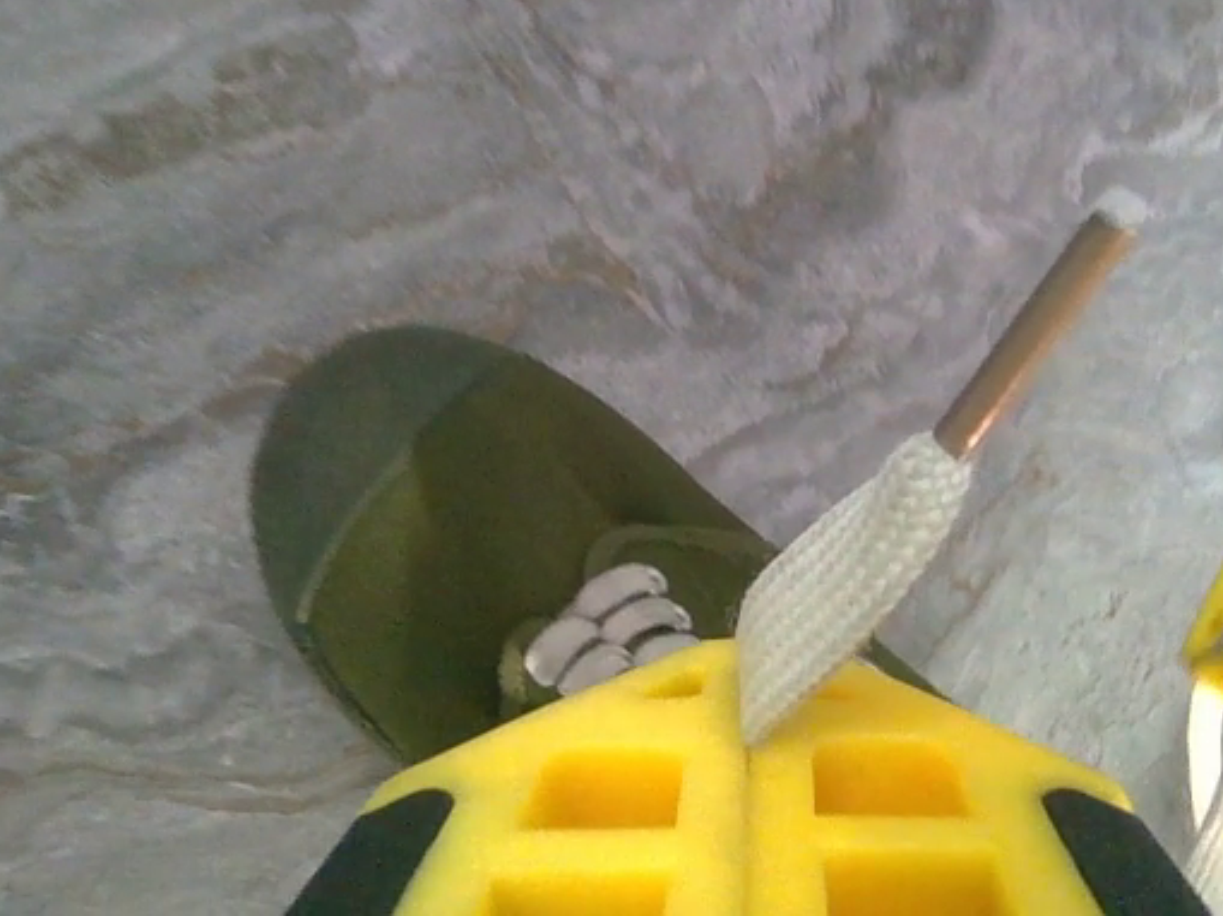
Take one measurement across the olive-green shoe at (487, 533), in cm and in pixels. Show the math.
Physical span ~ 9.5 cm
Endpoints: (341, 699), (602, 404)
Span in the image = sqrt((602 - 341)**2 + (699 - 404)**2) = 394 px
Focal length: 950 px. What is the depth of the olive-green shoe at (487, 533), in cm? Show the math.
Depth = focal length * physical span / span in the image = 950 * 9.5 / 394 = 22.9 cm
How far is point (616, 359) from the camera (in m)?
0.305
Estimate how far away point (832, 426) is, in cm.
31.3
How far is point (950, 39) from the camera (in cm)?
41.4
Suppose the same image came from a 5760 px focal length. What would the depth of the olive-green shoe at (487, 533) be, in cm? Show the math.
Depth = focal length * physical span / span in the image = 5760 * 9.5 / 394 = 138.9 cm
